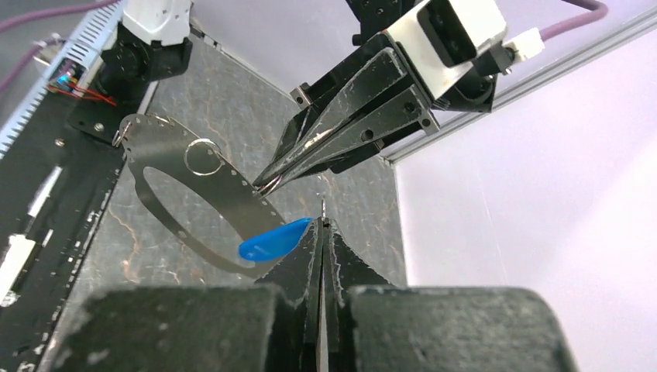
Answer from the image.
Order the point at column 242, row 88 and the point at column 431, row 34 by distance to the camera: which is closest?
point at column 431, row 34
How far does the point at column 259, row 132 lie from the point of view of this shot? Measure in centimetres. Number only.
70.6
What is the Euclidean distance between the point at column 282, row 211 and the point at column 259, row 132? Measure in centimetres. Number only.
17.5
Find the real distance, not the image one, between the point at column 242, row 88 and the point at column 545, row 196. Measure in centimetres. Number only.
71.5
